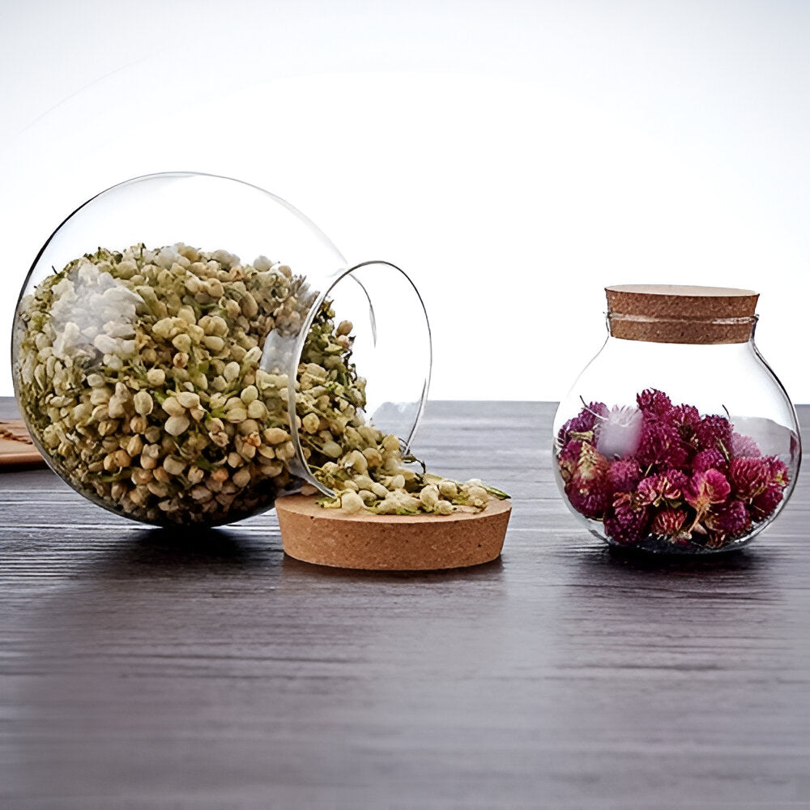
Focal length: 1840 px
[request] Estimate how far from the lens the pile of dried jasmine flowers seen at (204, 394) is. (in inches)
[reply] 31.3 in
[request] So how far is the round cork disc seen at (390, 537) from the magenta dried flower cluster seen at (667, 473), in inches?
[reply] 4.7 in
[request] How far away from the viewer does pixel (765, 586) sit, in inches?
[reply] 30.5 in
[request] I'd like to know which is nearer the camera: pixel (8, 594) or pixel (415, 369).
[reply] Pixel (8, 594)
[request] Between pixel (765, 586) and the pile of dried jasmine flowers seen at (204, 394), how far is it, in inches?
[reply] 9.9 in
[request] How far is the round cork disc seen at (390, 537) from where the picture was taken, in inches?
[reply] 30.7 in
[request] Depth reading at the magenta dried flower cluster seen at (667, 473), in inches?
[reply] 30.8 in
